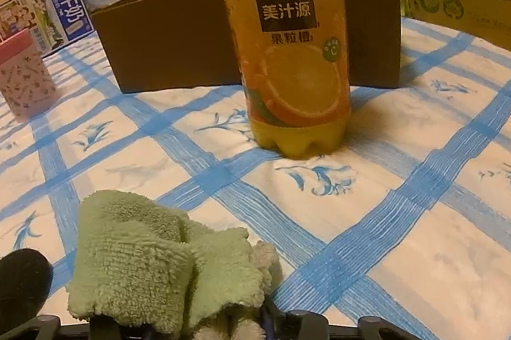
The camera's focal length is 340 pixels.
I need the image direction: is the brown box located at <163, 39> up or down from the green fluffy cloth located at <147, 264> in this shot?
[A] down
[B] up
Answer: [B] up
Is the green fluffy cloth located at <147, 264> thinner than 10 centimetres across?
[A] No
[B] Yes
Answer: [B] Yes
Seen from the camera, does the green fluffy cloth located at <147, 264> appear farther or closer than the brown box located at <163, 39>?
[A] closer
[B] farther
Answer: [A] closer
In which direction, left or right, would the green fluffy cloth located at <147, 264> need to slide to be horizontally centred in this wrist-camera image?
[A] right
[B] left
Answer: [A] right
